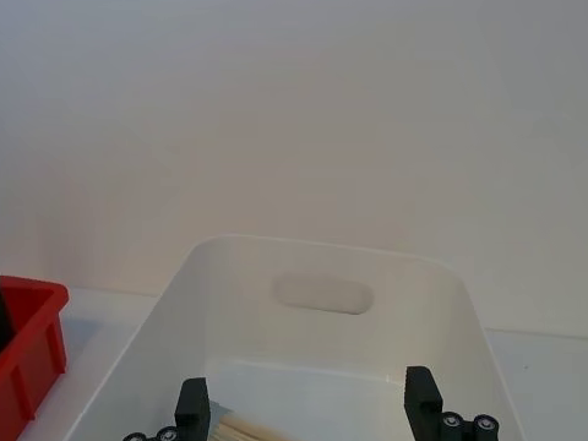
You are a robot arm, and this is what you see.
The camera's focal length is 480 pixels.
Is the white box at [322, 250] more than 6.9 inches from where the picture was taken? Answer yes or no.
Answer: yes
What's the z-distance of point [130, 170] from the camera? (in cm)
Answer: Roughly 42.2 centimeters from the viewpoint.
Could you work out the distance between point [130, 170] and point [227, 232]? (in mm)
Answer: 100 millimeters or so.
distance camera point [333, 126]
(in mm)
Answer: 389 millimeters from the camera.
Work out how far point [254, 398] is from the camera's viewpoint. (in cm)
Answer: It's 36.3 centimeters away.
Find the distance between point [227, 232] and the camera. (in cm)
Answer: It's 44.0 centimeters away.
